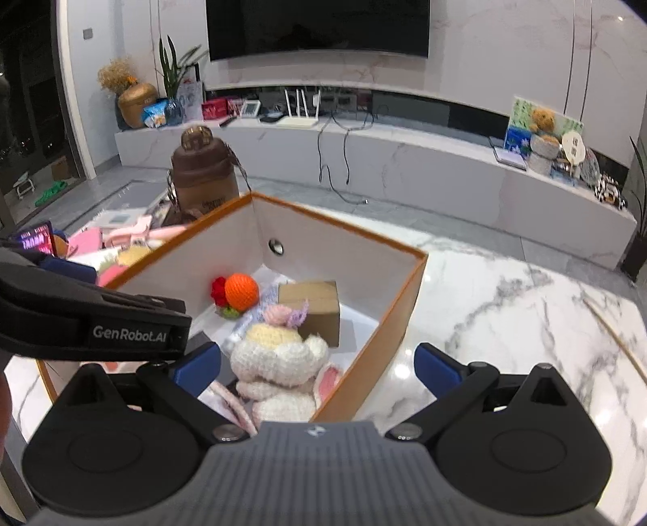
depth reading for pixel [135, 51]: 150.8 centimeters
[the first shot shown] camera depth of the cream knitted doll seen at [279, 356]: 21.9 centimeters
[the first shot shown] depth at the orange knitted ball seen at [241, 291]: 32.6 centimeters
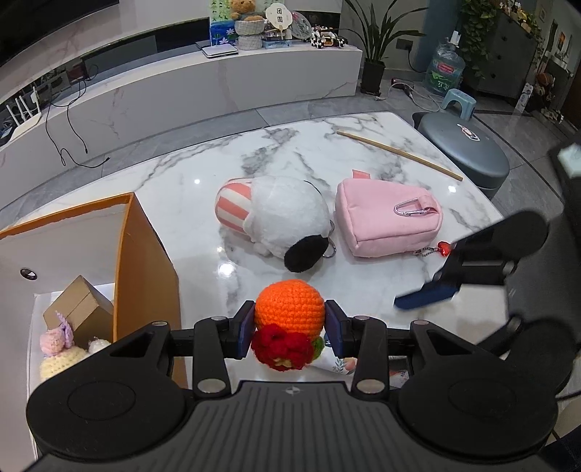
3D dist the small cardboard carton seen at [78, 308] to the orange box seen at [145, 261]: 8.1 centimeters
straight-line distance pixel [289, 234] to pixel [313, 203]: 3.7 centimeters
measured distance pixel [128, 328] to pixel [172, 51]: 148.7 centimeters
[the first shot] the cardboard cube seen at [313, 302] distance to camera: 28.4 centimeters
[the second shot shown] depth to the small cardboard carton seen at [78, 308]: 16.4 centimeters
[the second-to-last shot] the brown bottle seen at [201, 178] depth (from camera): 42.9 centimeters
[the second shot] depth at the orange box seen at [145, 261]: 17.2 centimeters
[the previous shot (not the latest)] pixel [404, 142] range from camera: 118.4 centimeters
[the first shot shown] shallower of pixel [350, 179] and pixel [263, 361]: pixel [263, 361]
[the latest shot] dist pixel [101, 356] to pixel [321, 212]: 21.0 centimeters
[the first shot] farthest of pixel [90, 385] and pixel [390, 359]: pixel [390, 359]
